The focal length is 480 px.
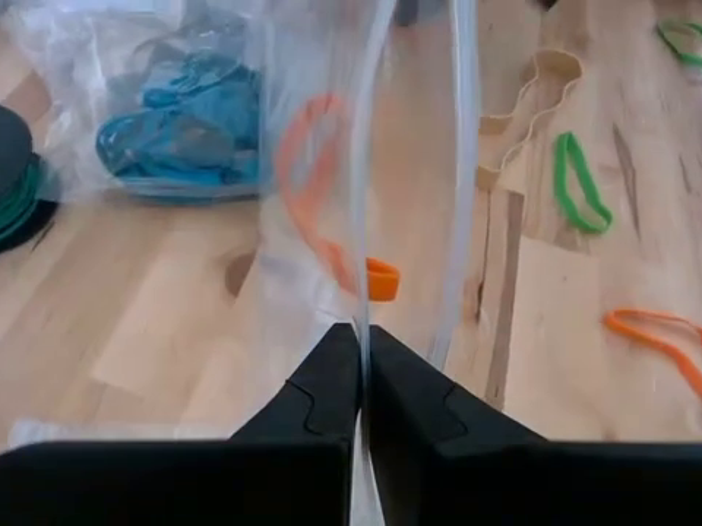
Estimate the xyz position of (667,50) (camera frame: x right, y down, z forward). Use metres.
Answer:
(0.261, -0.176, 0.409)

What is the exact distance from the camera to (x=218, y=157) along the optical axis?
9.11 inches

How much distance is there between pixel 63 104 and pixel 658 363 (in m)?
0.34

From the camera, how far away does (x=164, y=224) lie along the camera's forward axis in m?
0.24

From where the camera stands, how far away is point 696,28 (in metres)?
0.43

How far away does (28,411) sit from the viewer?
182 mm

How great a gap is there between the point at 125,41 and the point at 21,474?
286 millimetres

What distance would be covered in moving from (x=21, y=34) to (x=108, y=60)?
0.07 meters

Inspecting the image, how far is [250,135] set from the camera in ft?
0.78

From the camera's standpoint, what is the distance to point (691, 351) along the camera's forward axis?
252 mm

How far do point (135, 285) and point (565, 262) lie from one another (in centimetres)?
22.7

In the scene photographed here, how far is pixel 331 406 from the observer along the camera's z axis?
6.7 centimetres

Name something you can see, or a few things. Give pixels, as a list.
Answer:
- clear bag (361, 298)

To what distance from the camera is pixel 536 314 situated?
248 mm

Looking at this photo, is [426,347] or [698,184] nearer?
[426,347]

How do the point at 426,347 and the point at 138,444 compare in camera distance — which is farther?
the point at 426,347

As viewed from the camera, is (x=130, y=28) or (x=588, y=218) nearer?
(x=130, y=28)

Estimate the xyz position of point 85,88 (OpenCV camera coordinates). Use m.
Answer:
(-0.149, -0.098, 0.255)
